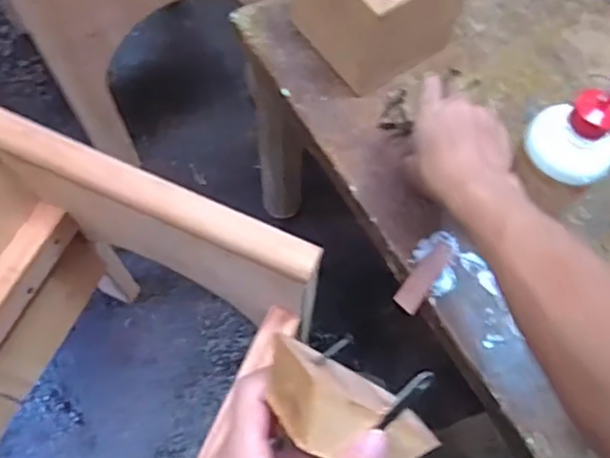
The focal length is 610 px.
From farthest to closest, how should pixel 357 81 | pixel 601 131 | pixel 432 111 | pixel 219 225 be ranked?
1. pixel 357 81
2. pixel 219 225
3. pixel 432 111
4. pixel 601 131

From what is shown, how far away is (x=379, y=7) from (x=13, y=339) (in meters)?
0.56

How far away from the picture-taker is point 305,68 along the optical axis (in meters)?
0.68

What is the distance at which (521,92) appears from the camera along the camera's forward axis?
695mm

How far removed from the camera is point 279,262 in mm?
539

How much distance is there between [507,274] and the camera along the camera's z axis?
0.41 m

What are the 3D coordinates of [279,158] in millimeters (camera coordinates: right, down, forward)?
(-39, -112, 947)

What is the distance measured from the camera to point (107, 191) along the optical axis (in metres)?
0.57

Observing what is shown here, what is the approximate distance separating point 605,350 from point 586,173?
202mm

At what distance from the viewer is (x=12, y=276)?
665 millimetres

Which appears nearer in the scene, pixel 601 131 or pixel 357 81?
pixel 601 131

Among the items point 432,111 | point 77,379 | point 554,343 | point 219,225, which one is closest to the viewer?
point 554,343

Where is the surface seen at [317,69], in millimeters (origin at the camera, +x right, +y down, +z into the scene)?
(15, -182, 679)

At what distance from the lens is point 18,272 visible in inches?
26.35

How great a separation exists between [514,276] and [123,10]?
688 mm

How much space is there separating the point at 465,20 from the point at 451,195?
1.222 ft

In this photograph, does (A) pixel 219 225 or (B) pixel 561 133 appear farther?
(A) pixel 219 225

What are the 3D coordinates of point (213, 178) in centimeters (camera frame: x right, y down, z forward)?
(-18.1, -10.2, 121.2)

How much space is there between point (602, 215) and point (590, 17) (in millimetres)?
283

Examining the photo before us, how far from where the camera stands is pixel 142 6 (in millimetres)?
872

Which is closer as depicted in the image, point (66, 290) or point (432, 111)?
point (432, 111)

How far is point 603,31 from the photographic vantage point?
0.73 metres

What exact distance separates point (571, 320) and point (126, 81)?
3.870 ft
